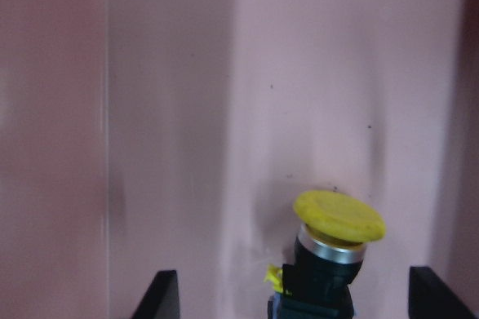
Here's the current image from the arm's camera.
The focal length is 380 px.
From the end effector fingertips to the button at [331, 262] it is 0.8 inches.
